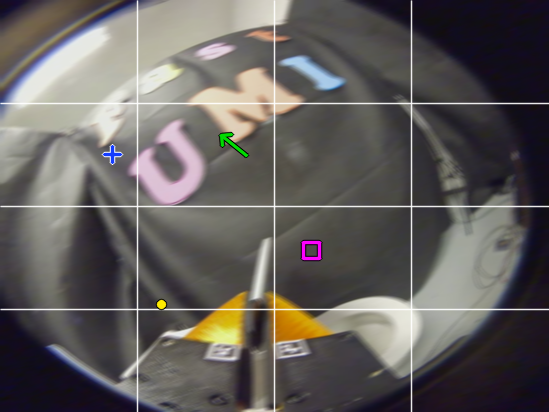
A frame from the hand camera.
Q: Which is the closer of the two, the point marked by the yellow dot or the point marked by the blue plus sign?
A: The point marked by the yellow dot.
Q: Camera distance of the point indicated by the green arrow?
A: 0.590 m.
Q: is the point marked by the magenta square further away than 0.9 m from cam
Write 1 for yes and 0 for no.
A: 0
